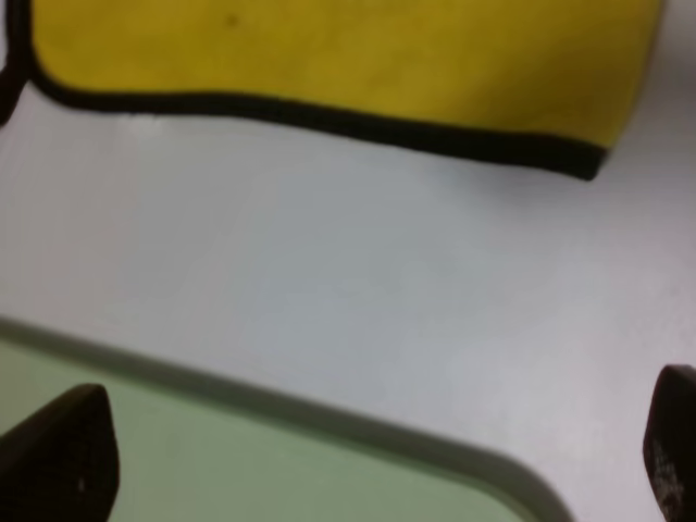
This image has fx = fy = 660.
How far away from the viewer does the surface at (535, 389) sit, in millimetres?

I'd say 219 mm.

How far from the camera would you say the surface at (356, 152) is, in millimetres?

Somewhere near 240 mm.

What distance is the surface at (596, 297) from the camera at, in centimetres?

That's 20.5 cm.

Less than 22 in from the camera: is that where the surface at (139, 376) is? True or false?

True.

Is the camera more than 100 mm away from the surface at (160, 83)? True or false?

True.

